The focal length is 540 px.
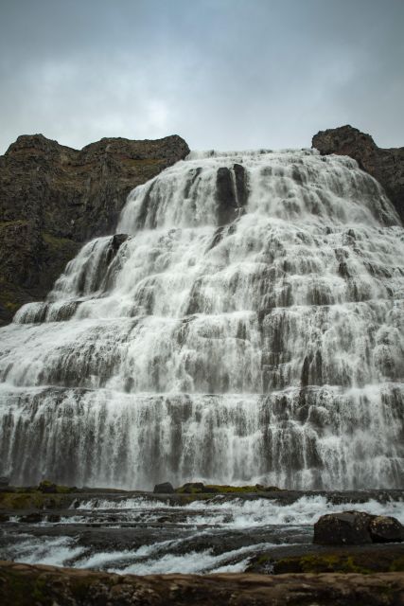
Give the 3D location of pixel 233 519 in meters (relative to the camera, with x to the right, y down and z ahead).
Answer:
(1.02, 7.06, 17.75)

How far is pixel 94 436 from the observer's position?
30516 millimetres

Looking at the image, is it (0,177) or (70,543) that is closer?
(70,543)

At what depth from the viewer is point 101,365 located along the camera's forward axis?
35.8 metres

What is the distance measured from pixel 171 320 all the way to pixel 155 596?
32238mm

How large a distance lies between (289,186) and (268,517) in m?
43.8

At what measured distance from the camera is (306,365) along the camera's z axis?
106 feet

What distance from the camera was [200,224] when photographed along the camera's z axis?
5675 centimetres

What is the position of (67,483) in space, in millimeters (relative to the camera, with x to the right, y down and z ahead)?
(-7326, 9828, 29625)

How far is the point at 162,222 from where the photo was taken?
2314 inches

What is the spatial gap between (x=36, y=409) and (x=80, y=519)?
14686mm

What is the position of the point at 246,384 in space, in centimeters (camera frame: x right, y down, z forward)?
(272, 500, 3319)

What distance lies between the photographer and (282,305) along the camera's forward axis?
123 ft

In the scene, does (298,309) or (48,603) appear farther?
(298,309)

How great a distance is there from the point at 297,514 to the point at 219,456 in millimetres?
11584

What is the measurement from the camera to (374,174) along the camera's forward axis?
2589 inches

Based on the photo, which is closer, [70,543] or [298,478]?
[70,543]

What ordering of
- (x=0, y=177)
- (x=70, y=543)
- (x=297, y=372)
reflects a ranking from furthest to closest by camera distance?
(x=0, y=177) > (x=297, y=372) > (x=70, y=543)

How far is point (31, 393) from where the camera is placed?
3281cm

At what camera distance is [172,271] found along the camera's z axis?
4644cm

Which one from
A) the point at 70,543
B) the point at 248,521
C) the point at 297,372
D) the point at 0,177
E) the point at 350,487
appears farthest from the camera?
the point at 0,177

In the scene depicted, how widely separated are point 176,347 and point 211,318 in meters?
3.19

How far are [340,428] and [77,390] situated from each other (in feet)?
50.3
